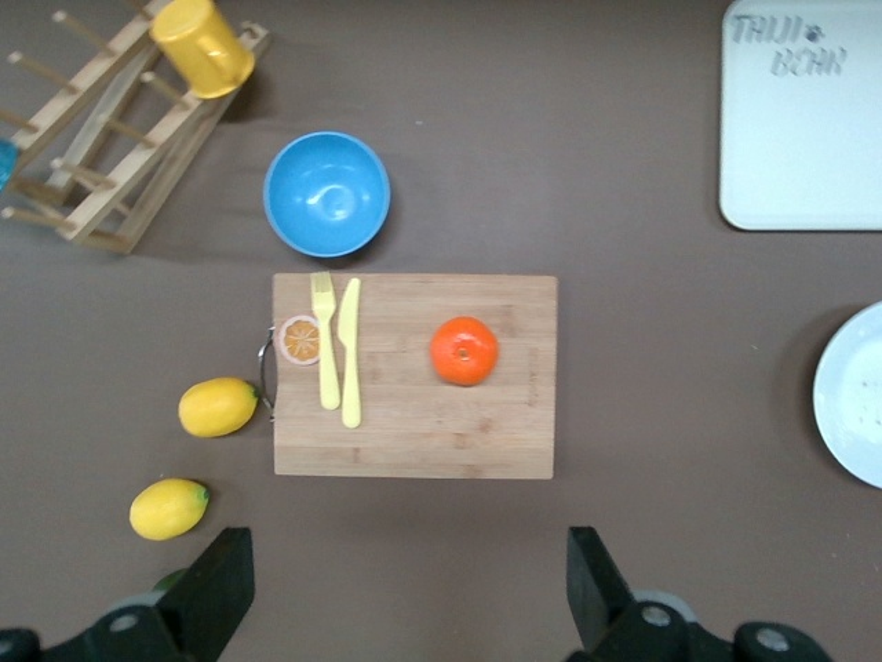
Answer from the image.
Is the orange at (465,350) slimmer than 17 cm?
yes
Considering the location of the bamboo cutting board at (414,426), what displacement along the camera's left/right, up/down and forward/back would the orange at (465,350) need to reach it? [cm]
left by 5.7 cm, down by 9.0 cm, forward by 5.7 cm
